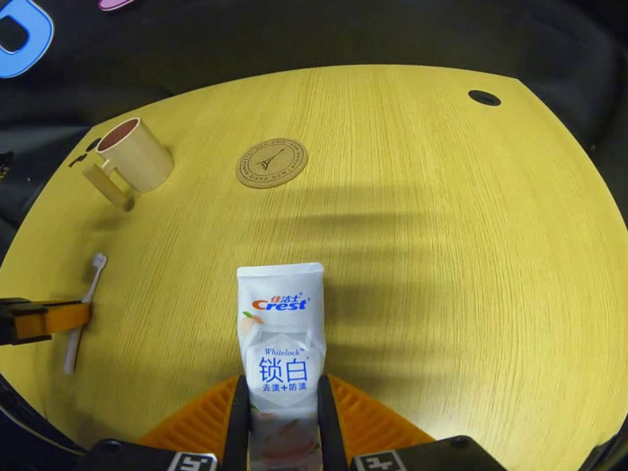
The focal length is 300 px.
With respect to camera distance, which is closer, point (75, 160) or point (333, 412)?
point (333, 412)

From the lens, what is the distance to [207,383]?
214mm

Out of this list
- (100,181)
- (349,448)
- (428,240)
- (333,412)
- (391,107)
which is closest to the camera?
(349,448)

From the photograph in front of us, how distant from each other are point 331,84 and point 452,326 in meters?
0.465

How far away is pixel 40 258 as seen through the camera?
1.219 feet

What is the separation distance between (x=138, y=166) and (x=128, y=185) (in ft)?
0.281

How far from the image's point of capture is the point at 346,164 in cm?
32.9

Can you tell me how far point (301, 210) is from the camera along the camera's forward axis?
0.301 metres

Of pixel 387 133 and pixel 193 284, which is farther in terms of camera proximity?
pixel 387 133

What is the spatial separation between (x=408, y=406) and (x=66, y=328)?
1.176ft

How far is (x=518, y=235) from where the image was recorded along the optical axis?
0.238 metres

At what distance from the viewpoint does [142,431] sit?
187 mm

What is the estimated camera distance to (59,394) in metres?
0.213

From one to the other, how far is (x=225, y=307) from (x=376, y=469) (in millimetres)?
225

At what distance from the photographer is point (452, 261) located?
23.9 centimetres

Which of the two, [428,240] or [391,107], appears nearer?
[428,240]

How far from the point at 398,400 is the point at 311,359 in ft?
0.388

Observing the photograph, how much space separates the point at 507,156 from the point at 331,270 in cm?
27.9

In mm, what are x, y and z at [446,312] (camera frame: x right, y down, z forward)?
(111, 69, 216)

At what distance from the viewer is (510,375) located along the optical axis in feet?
0.560

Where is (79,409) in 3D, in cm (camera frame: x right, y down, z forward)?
(-28.1, 23.8, 20.1)

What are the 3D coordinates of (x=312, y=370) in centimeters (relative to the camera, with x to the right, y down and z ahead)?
(0.1, 7.1, 12.2)

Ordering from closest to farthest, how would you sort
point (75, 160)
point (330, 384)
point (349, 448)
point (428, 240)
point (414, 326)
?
1. point (349, 448)
2. point (330, 384)
3. point (414, 326)
4. point (428, 240)
5. point (75, 160)
